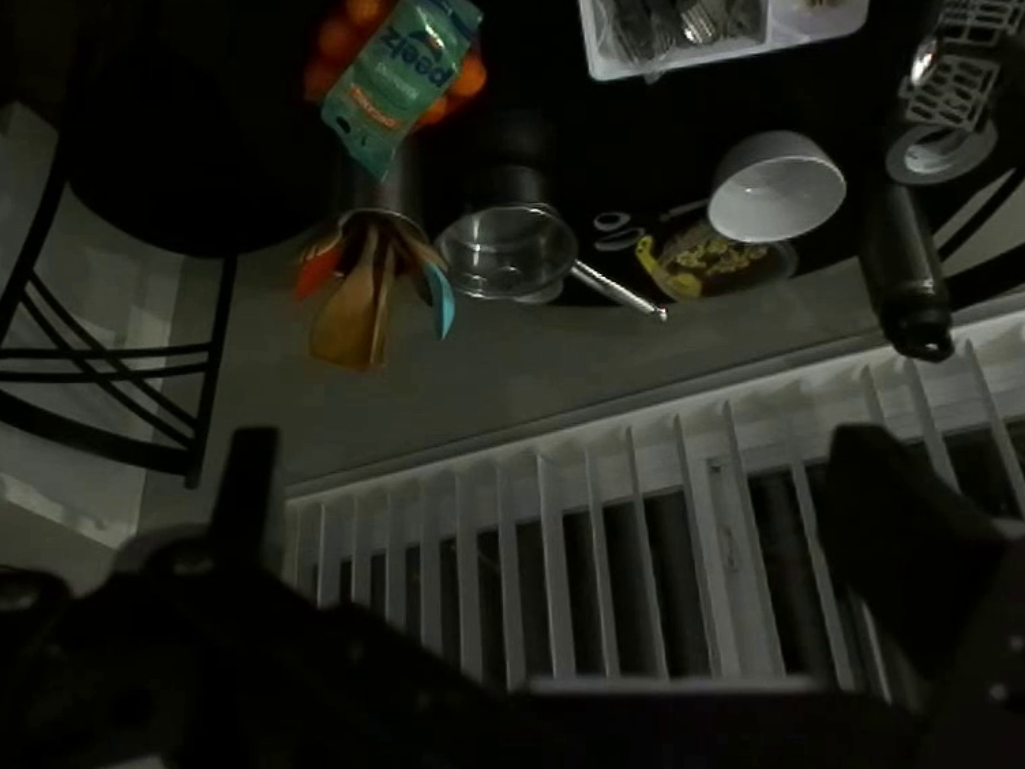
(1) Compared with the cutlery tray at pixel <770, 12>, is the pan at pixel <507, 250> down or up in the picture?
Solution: down
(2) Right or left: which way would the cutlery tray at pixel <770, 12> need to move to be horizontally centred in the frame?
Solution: left
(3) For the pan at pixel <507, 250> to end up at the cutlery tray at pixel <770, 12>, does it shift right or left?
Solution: right
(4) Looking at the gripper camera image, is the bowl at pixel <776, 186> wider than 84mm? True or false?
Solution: true
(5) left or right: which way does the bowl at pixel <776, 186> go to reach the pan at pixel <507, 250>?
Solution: left
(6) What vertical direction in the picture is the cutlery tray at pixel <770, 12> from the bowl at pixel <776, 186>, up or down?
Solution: up
